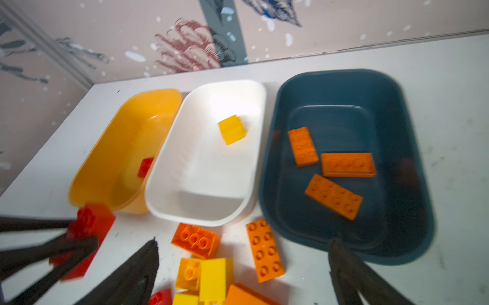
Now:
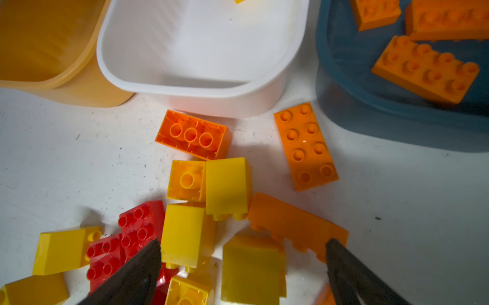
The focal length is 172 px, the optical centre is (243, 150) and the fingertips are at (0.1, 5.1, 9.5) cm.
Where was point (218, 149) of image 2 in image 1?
[210, 251]
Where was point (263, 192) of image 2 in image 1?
[239, 282]
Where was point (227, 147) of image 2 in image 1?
[217, 246]
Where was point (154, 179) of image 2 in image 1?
[167, 271]
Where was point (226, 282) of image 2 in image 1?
out of view
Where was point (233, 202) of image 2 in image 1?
[216, 292]
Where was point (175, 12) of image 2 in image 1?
[190, 149]
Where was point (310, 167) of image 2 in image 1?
[266, 265]
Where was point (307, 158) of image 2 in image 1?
[264, 258]
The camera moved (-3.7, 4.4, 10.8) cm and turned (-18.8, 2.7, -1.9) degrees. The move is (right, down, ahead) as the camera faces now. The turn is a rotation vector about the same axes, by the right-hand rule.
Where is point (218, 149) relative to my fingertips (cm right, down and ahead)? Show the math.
In image 1: (210, 251)
Lens distortion: small, but non-square pixels can throw off triangulation
Depth by eye ≈ 14.5 cm
Right of the camera = (x - centre x) × depth / focal length = (218 - 243) × 14.5 / 172 = -2.1 cm
Down from the camera = (y - centre y) × depth / focal length = (149 - 150) × 14.5 / 172 = -0.1 cm
Offset = (right, down, depth) - fingertips = (-2.1, -0.1, 14.5) - (0.1, 5.1, 9.5) = (-2.2, -5.2, 5.0) cm
Between the fingers? no
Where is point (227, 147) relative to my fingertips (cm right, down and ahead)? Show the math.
In image 1: (217, 246)
Lens distortion: small, but non-square pixels can throw off triangulation
Depth by eye ≈ 16.1 cm
Right of the camera = (x - centre x) × depth / focal length = (227 - 243) × 16.1 / 172 = -1.5 cm
Down from the camera = (y - centre y) × depth / focal length = (147 - 150) × 16.1 / 172 = -0.3 cm
Offset = (right, down, depth) - fingertips = (-1.5, -0.3, 16.1) - (0.1, 5.1, 9.5) = (-1.6, -5.4, 6.6) cm
Between the fingers? no
